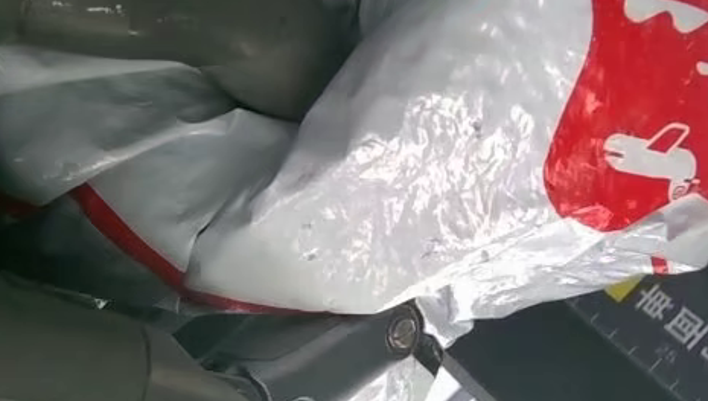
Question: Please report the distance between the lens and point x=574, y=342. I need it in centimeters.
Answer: The depth is 28 centimeters.

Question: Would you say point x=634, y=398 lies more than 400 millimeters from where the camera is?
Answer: Nope.

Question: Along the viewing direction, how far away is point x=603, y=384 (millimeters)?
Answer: 264 millimeters, roughly.

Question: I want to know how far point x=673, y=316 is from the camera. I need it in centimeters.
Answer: About 27 centimeters from the camera.

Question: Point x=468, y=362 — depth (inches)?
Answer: It's roughly 11 inches from the lens.

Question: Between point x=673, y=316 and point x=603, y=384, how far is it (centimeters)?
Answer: Somewhere around 4 centimeters.

